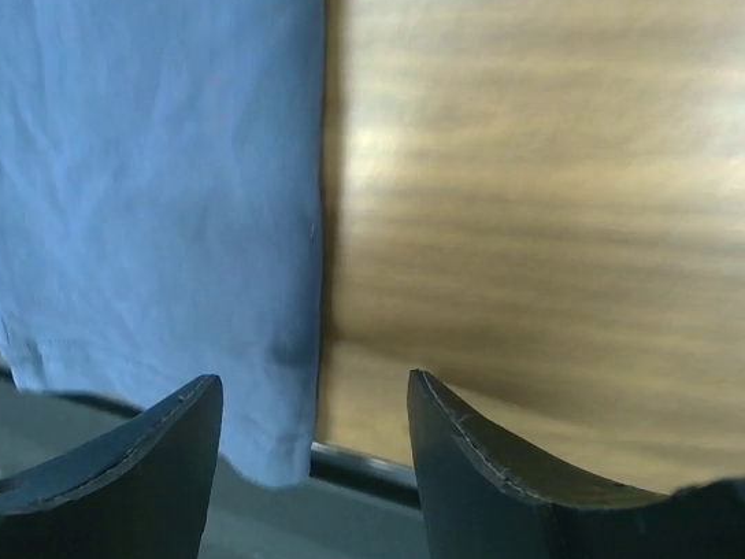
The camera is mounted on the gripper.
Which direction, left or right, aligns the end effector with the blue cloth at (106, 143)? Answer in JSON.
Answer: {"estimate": "left"}
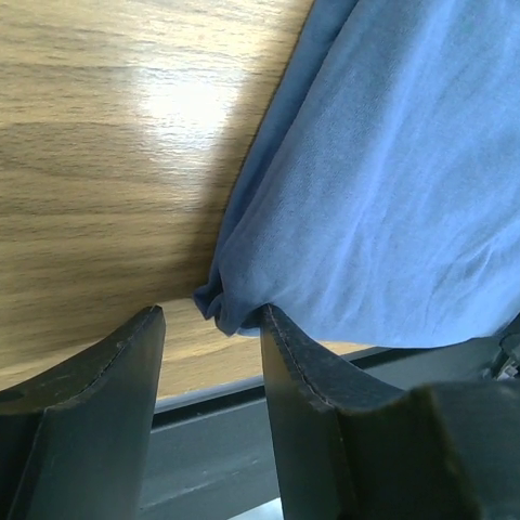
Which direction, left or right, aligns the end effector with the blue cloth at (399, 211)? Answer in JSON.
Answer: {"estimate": "right"}
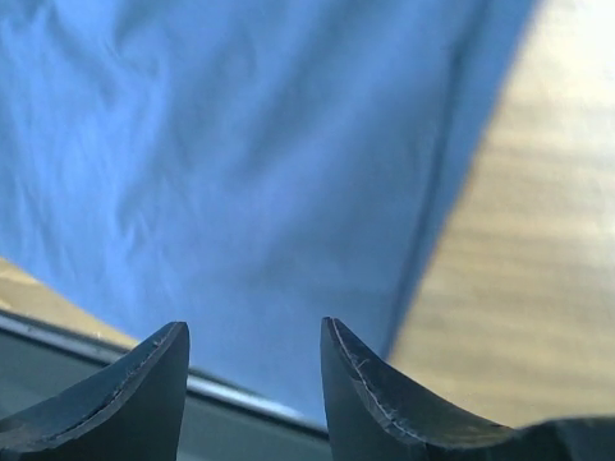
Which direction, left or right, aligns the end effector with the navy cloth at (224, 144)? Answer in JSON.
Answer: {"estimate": "left"}
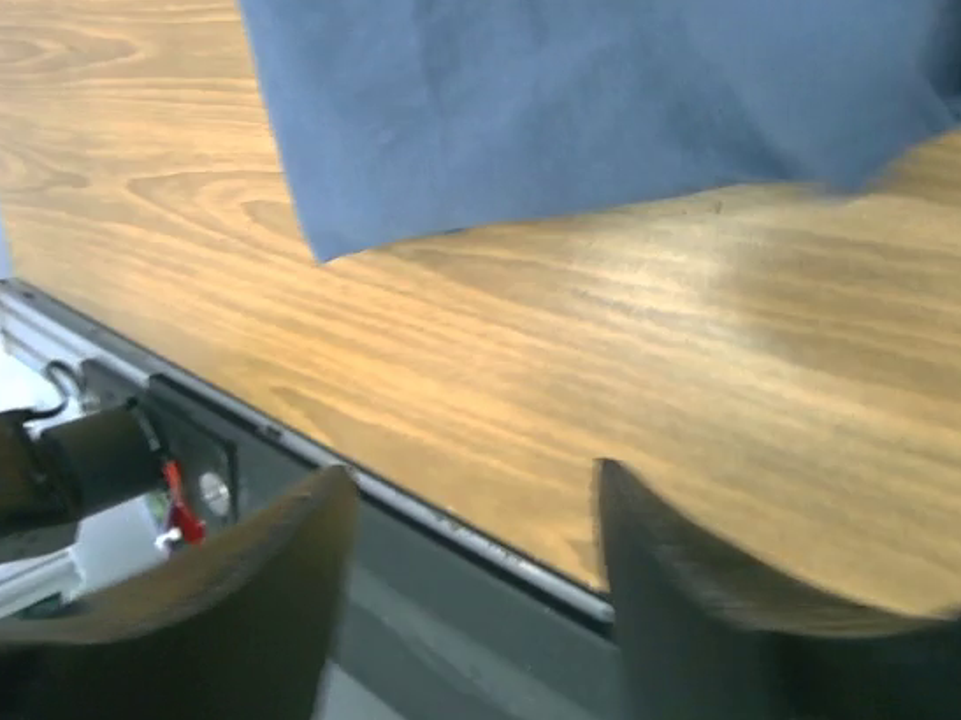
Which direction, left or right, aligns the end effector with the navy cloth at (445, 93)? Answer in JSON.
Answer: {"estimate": "left"}
